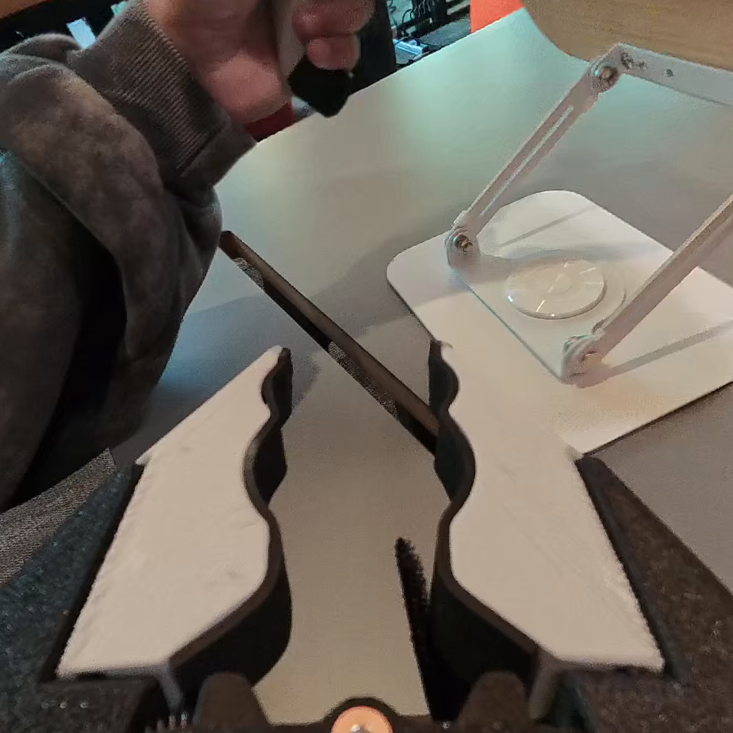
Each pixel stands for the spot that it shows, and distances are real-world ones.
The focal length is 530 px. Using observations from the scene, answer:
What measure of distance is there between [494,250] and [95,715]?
0.394 meters

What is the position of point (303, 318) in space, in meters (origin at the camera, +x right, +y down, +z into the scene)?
(-0.049, -0.035, 0.412)

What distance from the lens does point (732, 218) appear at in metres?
0.227

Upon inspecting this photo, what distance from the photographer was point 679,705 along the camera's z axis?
0.181 feet

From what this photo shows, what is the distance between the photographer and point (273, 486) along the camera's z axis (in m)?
0.104

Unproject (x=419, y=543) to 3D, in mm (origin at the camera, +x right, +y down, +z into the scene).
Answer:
(27, 89, 258)

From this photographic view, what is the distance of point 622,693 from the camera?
0.056 m

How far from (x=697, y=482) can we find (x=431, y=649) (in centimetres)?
14.9

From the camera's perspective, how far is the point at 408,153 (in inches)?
21.68

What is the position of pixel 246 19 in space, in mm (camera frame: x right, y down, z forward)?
(-59, -168, 271)

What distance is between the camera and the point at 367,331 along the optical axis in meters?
0.376

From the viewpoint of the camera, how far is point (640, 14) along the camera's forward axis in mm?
261

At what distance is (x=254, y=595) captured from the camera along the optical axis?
0.223 ft

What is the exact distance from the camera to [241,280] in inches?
18.06

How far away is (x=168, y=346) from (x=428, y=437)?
16.5cm
